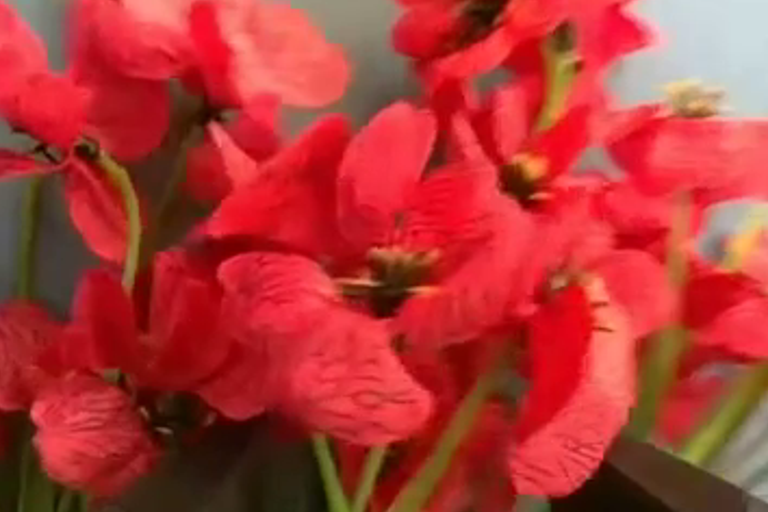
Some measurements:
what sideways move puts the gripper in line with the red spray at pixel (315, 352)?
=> left by 1.5cm
